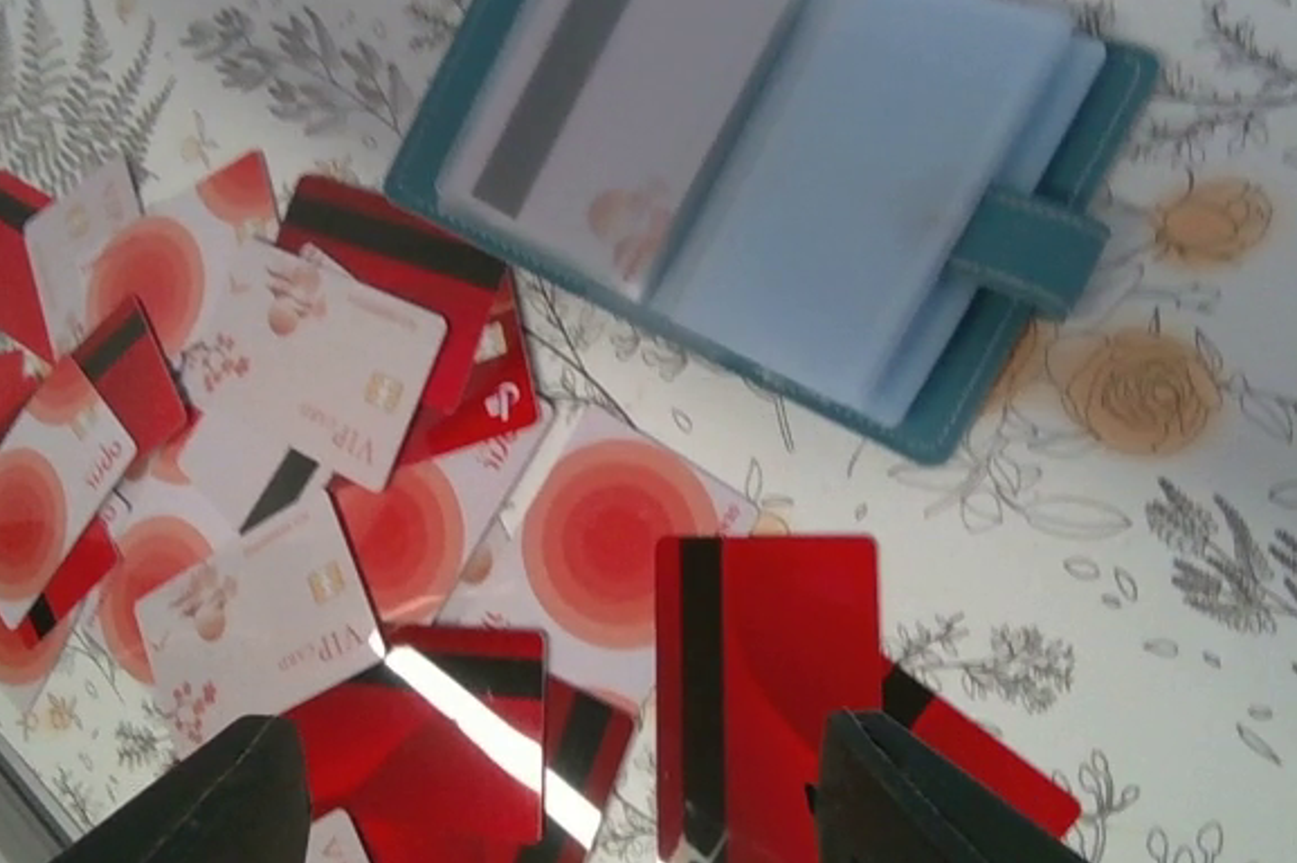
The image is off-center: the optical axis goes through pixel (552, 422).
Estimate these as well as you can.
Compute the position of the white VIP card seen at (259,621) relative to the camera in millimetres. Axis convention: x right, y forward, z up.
(-89, 291, -60)
